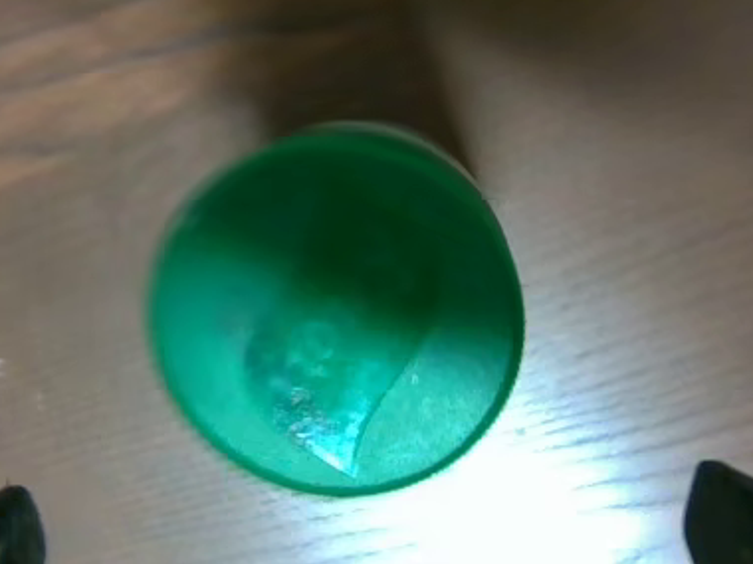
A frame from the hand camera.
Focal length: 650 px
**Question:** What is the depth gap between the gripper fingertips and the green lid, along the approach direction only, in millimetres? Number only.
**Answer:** 23

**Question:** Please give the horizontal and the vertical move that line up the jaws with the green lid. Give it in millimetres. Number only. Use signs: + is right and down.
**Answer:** -2, -28

